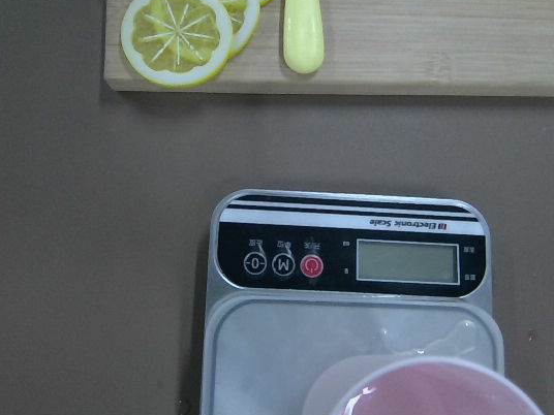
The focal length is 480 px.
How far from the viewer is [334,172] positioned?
27.6 cm

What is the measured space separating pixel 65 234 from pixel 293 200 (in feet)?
0.41

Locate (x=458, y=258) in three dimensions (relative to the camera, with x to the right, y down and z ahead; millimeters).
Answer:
(95, 27, 253)

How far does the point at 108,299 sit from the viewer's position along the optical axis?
0.843 feet

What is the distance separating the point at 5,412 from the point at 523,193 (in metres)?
0.31

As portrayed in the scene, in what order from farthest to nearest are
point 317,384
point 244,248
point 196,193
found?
point 196,193 > point 244,248 > point 317,384

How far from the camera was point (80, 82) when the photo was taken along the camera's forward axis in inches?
10.75

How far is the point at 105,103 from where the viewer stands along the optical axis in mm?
272

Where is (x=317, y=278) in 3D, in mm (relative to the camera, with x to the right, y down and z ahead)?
(21, 36, 245)

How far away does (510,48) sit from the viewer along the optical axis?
0.910 feet

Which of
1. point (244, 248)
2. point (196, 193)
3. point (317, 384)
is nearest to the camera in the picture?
point (317, 384)

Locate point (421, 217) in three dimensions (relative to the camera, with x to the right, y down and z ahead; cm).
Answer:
(7.6, 0.5, 25.4)

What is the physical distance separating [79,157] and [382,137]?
17.3 cm

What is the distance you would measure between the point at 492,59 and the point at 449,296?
0.452 feet

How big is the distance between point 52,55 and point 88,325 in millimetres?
154

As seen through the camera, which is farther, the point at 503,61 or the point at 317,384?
the point at 503,61

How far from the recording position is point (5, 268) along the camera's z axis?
0.840 ft

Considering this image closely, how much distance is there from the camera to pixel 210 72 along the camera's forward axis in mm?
254

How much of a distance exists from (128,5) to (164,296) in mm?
160

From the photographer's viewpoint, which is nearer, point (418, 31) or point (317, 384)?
point (317, 384)

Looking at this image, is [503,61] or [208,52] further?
[503,61]

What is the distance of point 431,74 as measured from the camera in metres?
0.27

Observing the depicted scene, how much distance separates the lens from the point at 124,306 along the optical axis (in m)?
0.26
